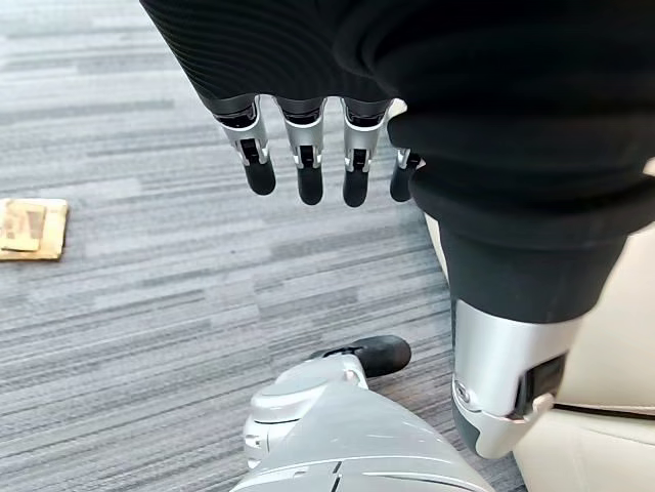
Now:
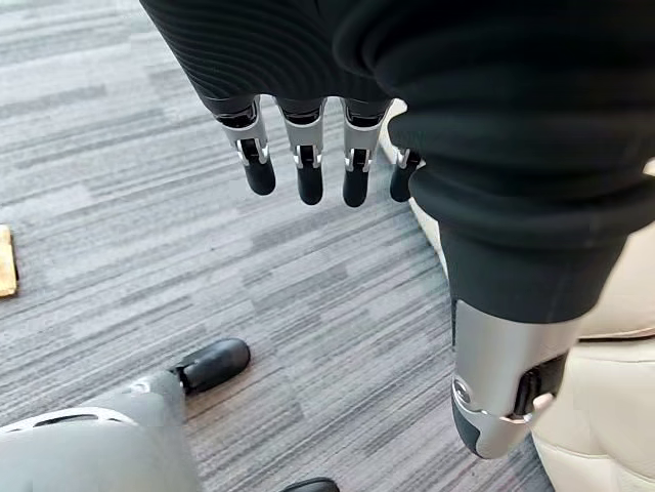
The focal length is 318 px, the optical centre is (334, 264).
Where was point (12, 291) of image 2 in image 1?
[56, 256]
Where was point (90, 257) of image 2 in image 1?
[126, 240]
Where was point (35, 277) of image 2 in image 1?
[77, 248]
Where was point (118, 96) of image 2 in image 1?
[184, 110]
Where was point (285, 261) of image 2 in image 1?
[298, 275]
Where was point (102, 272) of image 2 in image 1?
[133, 255]
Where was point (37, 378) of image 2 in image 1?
[54, 336]
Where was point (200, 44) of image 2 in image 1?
on the gripper
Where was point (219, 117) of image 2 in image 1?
on the gripper
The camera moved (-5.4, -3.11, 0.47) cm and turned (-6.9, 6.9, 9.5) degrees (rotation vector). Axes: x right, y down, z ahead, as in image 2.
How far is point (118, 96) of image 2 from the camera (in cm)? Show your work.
Same point in image 1: (184, 110)
Lens distortion: small
Corrected for the turn = (184, 110) rotated by (6.9, -6.9, -9.5) degrees = (91, 81)
Shift in x = 91 - 118 = -27 px
Pixels from centre = 91 - 334 = -243 px
Depth = (focal length * move right - pixels from centre * move ahead) / shift = (318 * (-5.4) - (-243) * 0.47) / (-27) = (-1717.2 - (-114.21)) / (-27) = -1602.99 / (-27) = 59.4 cm
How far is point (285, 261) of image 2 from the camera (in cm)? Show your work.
Same point in image 1: (298, 275)
Lens distortion: small
Corrected for the turn = (298, 275) rotated by (6.9, -6.9, -9.5) degrees = (258, 246)
Shift in x = 258 - 285 = -27 px
Pixels from centre = 258 - 334 = -76 px
Depth = (focal length * move right - pixels from centre * move ahead) / shift = (318 * (-5.4) - (-76) * 0.47) / (-27) = (-1717.2 - (-35.72)) / (-27) = -1681.48 / (-27) = 62.3 cm
